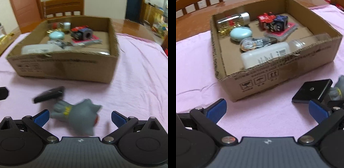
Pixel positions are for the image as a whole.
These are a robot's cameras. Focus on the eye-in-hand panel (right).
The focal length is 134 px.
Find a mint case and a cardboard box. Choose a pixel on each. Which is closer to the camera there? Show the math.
Mint case: pixel (240, 34), depth ≈ 31.6 cm
Cardboard box: pixel (287, 63), depth ≈ 21.8 cm
Compare the depths: 21.8 < 31.6
Answer: cardboard box
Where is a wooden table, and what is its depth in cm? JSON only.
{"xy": [184, 27], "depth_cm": 43.9}
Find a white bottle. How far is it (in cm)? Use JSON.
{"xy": [265, 54], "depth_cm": 21.4}
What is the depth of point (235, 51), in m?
0.31
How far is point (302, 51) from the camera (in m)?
0.21
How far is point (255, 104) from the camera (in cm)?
23.7
